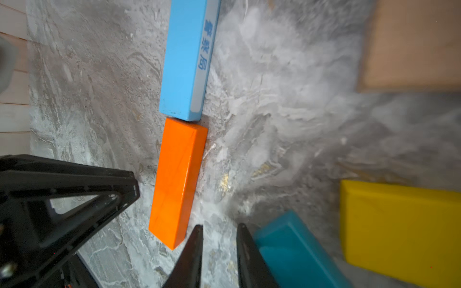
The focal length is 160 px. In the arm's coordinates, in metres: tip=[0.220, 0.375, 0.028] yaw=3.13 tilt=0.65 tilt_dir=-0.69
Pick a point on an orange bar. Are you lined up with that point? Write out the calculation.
Orange bar: pixel (185, 135)
Going straight down, the gripper lands at: (233, 222)
Error right in the image ≈ -0.028 m
Error up in the image ≈ 0.054 m
Image right, in the arm's axes = (cos(yaw), sin(yaw)) = (cos(3.13), sin(3.13)) = (-1.000, 0.012)
Image up, in the arm's axes = (-sin(yaw), cos(yaw)) = (-0.012, -1.000)
Move = error right × image right + error up × image up = -0.028 × (-1.000, 0.012) + 0.054 × (-0.012, -1.000) = (0.027, -0.054) m
Goal = tip + move = (0.220, 0.375) + (0.027, -0.054) = (0.247, 0.321) m
Length of the move = √(0.027² + (-0.054)²) = 0.060 m
Lined up (within 0.02 m)? 0.060 ≥ 0.02, so no
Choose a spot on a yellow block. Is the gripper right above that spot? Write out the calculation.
Yellow block: pixel (401, 228)
Going straight down, the gripper lands at: (233, 222)
Error right in the image ≈ 0.073 m
Error up in the image ≈ 0.025 m, ignoring height (the point only appears below the landing spot because of the viewpoint)
Image right, in the arm's axes = (cos(yaw), sin(yaw)) = (cos(3.13), sin(3.13)) = (-1.000, 0.012)
Image up, in the arm's axes = (-sin(yaw), cos(yaw)) = (-0.012, -1.000)
Move = error right × image right + error up × image up = 0.073 × (-1.000, 0.012) + 0.025 × (-0.012, -1.000) = (-0.073, -0.024) m
Goal = tip + move = (0.220, 0.375) + (-0.073, -0.024) = (0.147, 0.351) m
Length of the move = √((-0.073)² + (-0.024)²) = 0.077 m
Lined up (within 0.02 m)? 0.077 ≥ 0.02, so no
